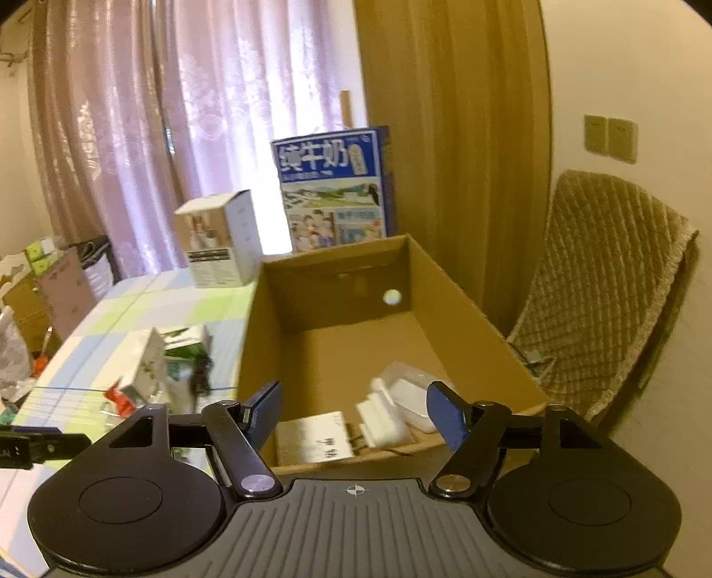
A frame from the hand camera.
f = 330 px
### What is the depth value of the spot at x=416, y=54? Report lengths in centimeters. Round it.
About 57 cm from the camera.

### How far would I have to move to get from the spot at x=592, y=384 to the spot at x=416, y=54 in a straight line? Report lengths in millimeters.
My estimate is 816 mm.

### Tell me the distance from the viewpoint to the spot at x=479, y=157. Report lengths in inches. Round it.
Roughly 28 in from the viewpoint.

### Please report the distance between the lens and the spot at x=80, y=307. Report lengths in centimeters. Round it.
That's 112 cm.

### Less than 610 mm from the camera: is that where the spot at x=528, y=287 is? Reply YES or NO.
NO

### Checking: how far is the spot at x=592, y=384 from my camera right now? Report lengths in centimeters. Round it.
About 57 cm from the camera.

